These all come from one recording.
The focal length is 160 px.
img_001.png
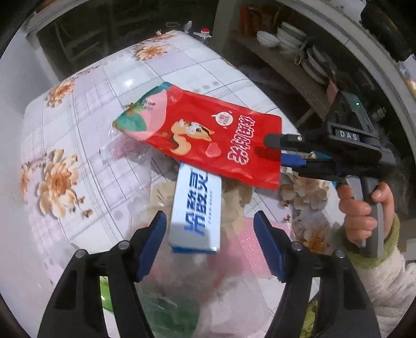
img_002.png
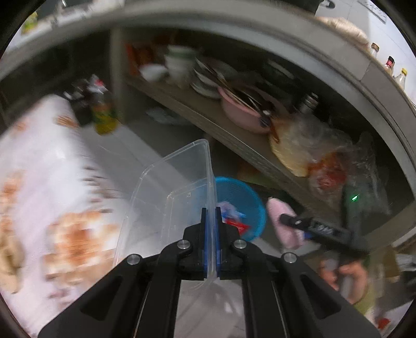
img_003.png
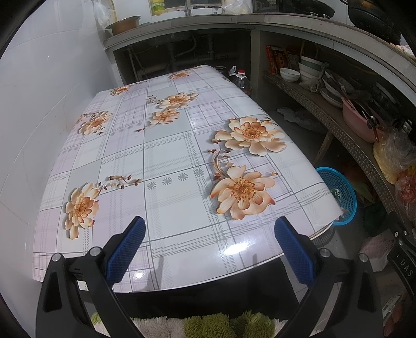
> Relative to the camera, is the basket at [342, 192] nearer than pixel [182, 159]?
no
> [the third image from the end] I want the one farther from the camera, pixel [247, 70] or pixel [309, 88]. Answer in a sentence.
Pixel [247, 70], it's more distant.
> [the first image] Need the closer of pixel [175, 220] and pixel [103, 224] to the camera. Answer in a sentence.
Pixel [175, 220] is nearer.
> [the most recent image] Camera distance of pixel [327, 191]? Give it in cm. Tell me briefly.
About 19.8 cm from the camera.
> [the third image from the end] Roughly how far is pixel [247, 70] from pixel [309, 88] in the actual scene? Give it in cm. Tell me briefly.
About 59.7 cm apart.
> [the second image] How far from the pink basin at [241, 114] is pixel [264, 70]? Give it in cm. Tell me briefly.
31.9 cm or so.
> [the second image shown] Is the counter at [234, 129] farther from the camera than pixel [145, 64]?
no
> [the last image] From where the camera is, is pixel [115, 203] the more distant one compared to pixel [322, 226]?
yes
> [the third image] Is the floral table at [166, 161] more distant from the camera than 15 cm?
yes
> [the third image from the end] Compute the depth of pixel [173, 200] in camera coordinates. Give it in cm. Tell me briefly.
Maybe 15.0 cm.
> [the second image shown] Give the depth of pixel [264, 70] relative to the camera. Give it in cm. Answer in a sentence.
I'd estimate 57.2 cm.
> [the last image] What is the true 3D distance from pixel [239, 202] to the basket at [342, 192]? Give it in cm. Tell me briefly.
About 61.8 cm.
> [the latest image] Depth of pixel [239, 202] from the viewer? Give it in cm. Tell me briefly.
Maybe 20.3 cm.
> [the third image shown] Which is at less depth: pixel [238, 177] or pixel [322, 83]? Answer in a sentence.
The nearer one is pixel [238, 177].
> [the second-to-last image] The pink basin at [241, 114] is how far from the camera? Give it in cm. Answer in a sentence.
It's 48.5 cm away.
